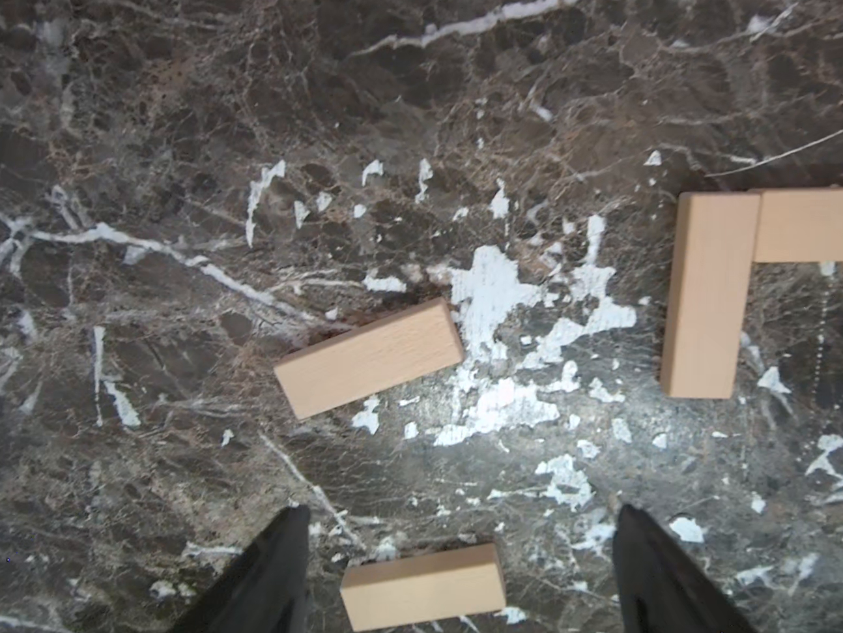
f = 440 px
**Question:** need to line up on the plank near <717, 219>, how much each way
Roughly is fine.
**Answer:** right by 4 inches, then up by 1 inch

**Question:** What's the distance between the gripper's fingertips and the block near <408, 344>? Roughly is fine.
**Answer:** about 5 inches

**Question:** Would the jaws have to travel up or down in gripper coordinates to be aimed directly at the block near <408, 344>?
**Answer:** down

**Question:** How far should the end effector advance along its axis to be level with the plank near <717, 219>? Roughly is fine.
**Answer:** about 5 inches

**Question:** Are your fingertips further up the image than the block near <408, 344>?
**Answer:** no

